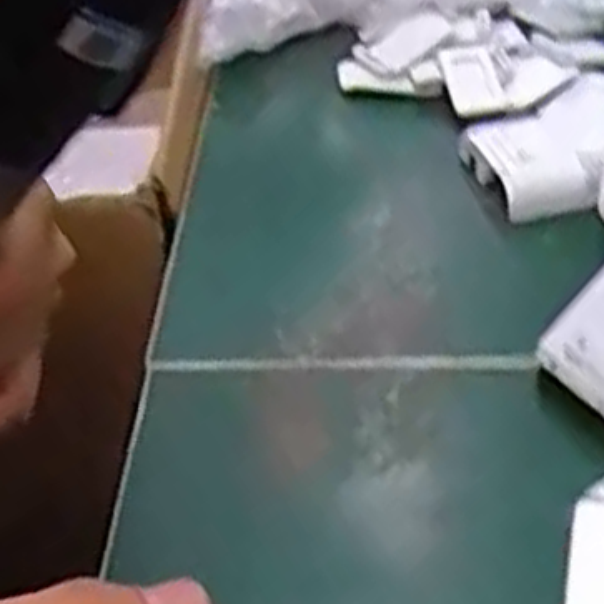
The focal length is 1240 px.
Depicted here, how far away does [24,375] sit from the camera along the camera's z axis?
429 millimetres

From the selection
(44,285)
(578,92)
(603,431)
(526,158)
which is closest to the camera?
(44,285)

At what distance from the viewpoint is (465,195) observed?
1.940 feet

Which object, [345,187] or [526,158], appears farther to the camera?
[345,187]

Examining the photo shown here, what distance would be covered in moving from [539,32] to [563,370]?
283mm

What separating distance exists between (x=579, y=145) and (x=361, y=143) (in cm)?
13.1

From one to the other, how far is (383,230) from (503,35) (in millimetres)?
152

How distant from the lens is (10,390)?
42.7cm

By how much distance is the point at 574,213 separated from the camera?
0.561 m

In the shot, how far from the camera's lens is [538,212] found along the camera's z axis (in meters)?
0.560

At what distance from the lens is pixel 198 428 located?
1.543ft

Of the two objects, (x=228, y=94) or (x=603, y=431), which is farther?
(x=228, y=94)

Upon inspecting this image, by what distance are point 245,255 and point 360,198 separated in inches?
2.84

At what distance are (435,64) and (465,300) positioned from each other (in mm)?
160

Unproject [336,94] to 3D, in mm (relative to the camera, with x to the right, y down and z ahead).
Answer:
(19, -112, 669)

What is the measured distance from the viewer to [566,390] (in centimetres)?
46.6

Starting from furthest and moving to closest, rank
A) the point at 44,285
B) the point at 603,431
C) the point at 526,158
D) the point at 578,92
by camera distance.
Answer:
the point at 578,92 > the point at 526,158 > the point at 603,431 > the point at 44,285

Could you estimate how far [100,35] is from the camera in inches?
12.10

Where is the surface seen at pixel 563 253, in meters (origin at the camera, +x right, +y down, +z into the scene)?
(0.120, -0.022, 0.559)

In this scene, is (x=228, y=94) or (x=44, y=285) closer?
(x=44, y=285)

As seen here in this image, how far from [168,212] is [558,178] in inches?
7.04

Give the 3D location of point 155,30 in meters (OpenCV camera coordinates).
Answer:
(-0.037, -0.069, 0.323)

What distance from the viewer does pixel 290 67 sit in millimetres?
687
